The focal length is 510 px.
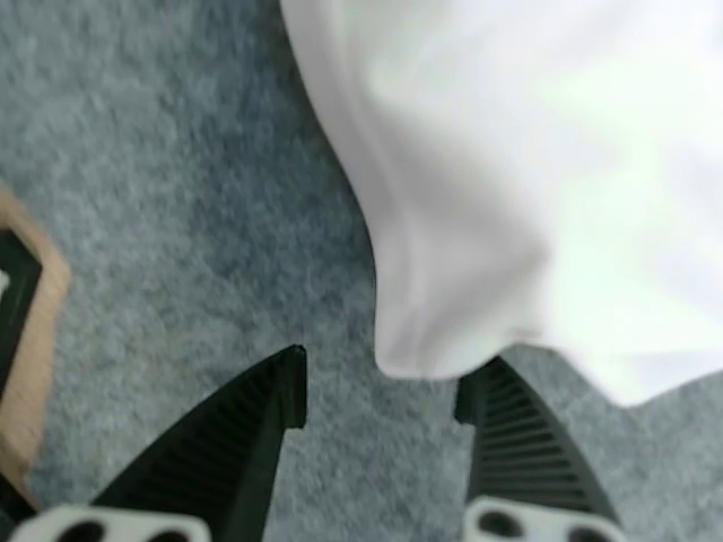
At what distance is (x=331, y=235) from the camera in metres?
0.14

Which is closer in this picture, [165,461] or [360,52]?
[165,461]

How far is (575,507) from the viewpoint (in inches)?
3.10

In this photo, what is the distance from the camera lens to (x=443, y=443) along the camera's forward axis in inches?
5.57

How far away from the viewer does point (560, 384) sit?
5.45 inches

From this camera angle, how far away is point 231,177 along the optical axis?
133mm

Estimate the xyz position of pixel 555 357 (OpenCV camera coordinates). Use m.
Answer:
(0.053, 0.024, 0.137)

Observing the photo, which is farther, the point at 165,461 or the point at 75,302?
the point at 75,302

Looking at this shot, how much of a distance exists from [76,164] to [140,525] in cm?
9.9

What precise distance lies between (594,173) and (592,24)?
0.109ft

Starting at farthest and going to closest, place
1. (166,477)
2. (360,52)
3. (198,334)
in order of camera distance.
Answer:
(198,334), (360,52), (166,477)

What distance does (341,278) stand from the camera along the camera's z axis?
136mm

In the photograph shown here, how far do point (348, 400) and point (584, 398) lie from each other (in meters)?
0.06

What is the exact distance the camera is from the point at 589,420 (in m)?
0.14

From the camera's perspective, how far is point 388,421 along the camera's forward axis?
142 mm

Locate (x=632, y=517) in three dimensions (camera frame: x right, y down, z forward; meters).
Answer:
(0.076, 0.069, 0.142)

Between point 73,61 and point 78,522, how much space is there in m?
0.11

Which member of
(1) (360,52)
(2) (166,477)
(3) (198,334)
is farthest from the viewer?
(3) (198,334)

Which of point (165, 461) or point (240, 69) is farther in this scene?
point (240, 69)

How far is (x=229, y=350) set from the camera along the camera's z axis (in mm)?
140

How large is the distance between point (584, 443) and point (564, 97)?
91 mm

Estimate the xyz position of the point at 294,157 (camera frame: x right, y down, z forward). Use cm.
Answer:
(-1.6, -2.8, 13.2)

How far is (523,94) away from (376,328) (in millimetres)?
66
